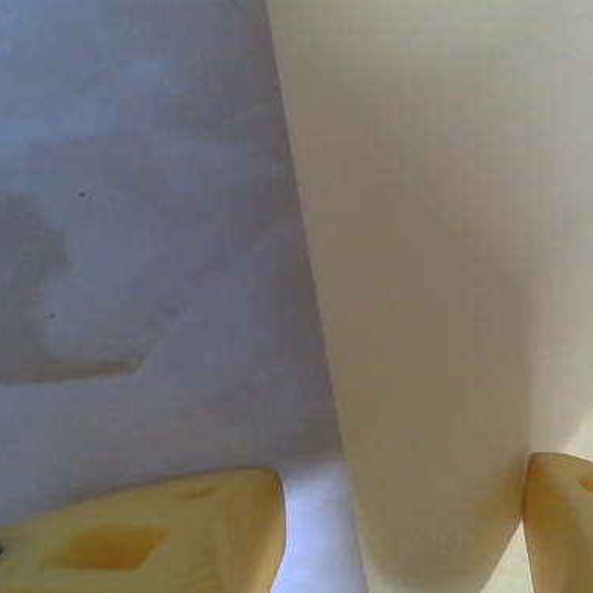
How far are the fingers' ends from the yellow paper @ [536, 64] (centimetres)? around 6.3 cm
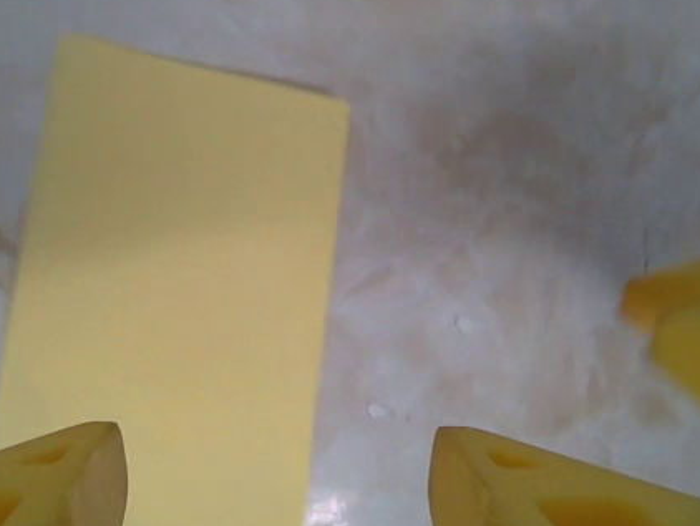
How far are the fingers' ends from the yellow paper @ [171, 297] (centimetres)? around 11.7 cm
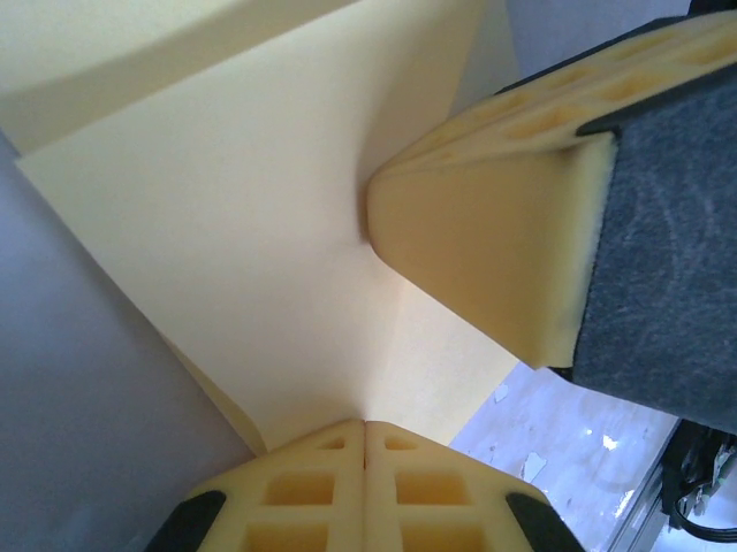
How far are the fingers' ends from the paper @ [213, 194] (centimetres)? around 5.9 cm
